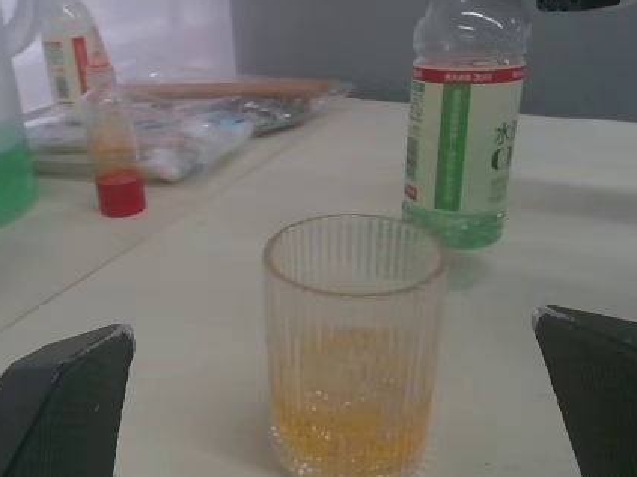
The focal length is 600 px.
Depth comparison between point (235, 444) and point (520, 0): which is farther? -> point (520, 0)
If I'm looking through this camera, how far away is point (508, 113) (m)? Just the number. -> 0.351
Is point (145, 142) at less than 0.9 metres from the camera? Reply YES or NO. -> YES
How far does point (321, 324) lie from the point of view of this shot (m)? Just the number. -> 0.204
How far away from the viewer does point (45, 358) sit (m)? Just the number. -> 0.074
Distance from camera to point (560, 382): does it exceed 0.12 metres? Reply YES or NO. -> NO
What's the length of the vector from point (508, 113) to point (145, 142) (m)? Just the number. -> 0.316
